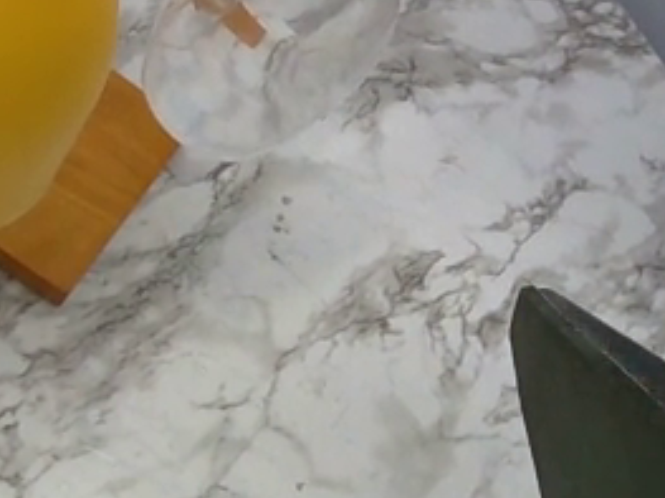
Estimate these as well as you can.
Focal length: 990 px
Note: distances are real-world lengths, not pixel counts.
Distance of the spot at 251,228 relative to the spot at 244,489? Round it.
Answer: 5 inches.
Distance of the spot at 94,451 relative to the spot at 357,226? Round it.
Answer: 8 inches.
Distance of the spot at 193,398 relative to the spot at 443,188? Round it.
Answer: 9 inches.
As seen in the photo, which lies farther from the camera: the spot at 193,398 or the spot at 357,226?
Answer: The spot at 357,226.
